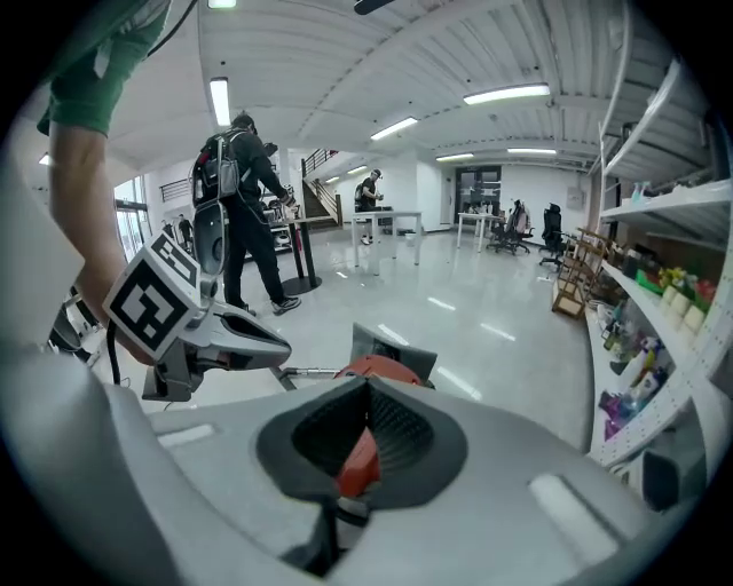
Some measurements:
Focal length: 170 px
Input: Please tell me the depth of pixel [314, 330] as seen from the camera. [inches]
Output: 46.7
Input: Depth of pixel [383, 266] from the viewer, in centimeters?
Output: 248.1
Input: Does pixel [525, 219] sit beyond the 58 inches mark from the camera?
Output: yes
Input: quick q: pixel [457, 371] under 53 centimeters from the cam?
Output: no
